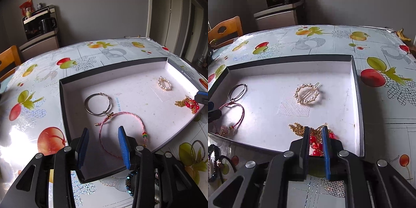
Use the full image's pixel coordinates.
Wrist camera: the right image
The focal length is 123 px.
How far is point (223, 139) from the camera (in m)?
0.131
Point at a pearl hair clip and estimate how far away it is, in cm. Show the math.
Location: (307, 94)
Edges: (294, 95), (319, 92)
Apparent span = sqrt((319 - 294)**2 + (95 - 92)**2) = 25 px
Actual span ~ 4.1 cm
Distance = focal length * actual span / apparent span = 123 * 4.1 / 25 = 20.2 cm
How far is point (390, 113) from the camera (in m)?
0.164
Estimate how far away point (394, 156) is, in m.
0.124
